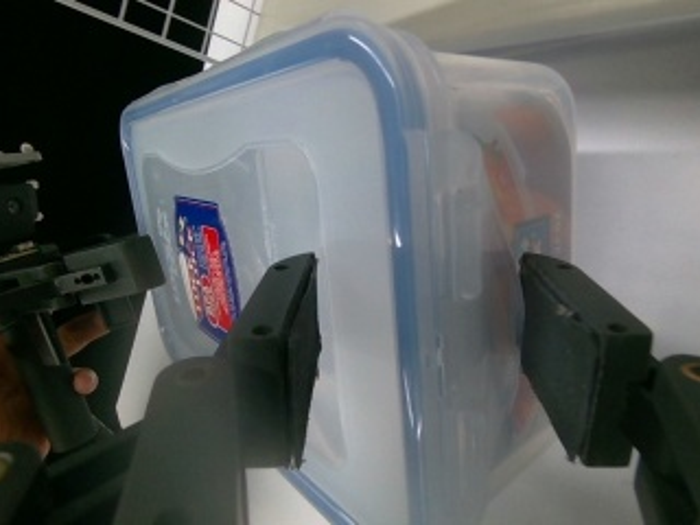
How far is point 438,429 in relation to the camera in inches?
3.37

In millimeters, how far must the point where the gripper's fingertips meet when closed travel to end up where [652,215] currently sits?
78

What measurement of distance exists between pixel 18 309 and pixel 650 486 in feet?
0.766

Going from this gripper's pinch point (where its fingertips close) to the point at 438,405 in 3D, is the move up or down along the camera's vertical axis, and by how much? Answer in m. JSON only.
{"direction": "down", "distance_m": 0.019}

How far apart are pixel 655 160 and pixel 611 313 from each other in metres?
0.086

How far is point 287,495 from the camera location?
255 mm

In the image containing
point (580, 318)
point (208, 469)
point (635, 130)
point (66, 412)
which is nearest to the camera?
point (208, 469)

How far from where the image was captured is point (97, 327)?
10.88 inches

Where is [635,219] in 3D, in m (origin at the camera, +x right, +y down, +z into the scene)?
(0.085, -0.013, 0.136)

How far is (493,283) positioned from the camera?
9.1 cm

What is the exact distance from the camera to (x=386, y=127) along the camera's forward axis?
0.078m

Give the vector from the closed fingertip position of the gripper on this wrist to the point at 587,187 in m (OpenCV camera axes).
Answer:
(0.062, -0.031, 0.037)

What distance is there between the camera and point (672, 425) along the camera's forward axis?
5.9 centimetres

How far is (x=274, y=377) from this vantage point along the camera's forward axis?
0.232ft

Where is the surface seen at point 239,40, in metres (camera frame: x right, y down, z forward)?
(-0.085, -0.171, 0.369)

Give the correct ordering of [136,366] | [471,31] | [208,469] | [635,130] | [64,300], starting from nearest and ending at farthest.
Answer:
1. [208,469]
2. [635,130]
3. [471,31]
4. [64,300]
5. [136,366]

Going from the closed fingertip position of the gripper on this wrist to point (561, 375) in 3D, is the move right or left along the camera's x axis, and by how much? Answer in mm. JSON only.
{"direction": "right", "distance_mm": 22}

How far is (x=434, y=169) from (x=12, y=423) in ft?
0.881

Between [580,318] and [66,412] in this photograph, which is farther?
[66,412]

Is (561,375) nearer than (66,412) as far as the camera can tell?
Yes

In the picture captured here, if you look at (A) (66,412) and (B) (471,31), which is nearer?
(B) (471,31)

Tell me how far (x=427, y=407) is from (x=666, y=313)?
0.086m

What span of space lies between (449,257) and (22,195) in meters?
0.277

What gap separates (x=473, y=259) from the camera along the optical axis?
0.085 meters

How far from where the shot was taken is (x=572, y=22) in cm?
15.4

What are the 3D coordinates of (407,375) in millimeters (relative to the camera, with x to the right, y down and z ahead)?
(10, 20, 84)

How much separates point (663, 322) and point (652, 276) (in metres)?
0.013
